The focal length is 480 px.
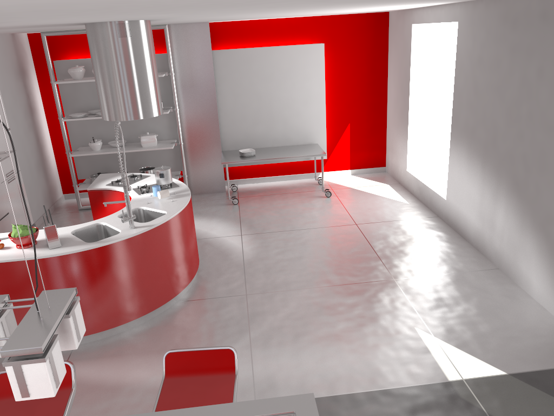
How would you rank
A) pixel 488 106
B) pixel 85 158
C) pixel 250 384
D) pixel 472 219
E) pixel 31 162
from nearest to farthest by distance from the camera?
pixel 250 384 → pixel 488 106 → pixel 472 219 → pixel 31 162 → pixel 85 158

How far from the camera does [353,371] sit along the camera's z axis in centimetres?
360

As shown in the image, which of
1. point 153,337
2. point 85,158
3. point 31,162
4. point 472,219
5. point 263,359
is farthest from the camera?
point 85,158

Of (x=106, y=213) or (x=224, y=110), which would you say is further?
(x=224, y=110)

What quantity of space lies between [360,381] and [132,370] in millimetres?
1766

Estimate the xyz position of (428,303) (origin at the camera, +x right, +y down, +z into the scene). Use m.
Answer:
(1.40, 0.87, 4.42)

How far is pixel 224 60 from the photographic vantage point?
7215 millimetres

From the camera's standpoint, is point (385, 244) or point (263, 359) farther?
point (385, 244)

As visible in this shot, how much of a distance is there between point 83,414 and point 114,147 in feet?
15.2

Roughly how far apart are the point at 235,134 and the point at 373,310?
416cm

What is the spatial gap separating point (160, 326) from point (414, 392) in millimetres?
2233

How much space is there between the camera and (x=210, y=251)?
5.74 metres

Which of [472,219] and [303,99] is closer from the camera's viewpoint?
[472,219]

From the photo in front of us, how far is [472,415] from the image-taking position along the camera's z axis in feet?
10.3

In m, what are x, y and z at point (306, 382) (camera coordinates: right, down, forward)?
(0.22, 1.28, 3.52)

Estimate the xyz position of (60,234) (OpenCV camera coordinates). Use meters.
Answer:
(-1.88, 0.23, 4.17)

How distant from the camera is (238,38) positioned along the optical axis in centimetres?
741

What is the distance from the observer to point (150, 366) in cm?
379

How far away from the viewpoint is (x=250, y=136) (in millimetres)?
7647

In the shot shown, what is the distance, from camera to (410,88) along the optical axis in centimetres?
694

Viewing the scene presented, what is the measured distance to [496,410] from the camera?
317cm

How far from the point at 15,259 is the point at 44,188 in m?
3.84

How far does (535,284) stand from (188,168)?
5183 mm
